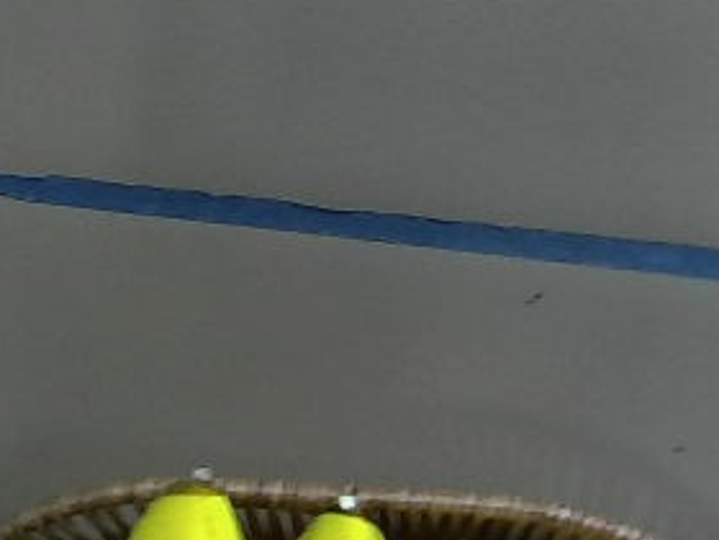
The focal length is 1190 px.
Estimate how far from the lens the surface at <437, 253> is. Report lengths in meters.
About 0.391 m.
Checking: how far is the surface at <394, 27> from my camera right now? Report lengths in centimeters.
Somewhere near 39.8 cm.
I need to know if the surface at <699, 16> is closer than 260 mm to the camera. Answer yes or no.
no
